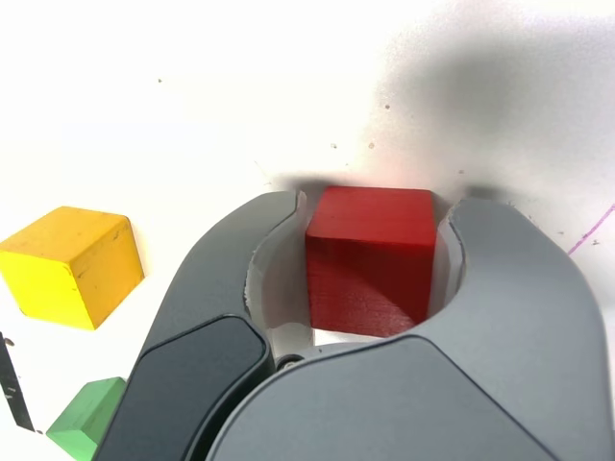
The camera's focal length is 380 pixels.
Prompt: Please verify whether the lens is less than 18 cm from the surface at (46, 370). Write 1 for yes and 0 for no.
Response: 0

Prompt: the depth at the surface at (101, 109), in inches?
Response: 6.1 in.

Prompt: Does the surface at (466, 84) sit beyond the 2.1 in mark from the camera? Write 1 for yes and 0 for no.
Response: 1

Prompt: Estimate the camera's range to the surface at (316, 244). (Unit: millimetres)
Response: 116 mm.

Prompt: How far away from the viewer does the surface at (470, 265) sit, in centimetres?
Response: 7.6 cm.

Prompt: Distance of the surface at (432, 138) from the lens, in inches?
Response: 5.2 in.

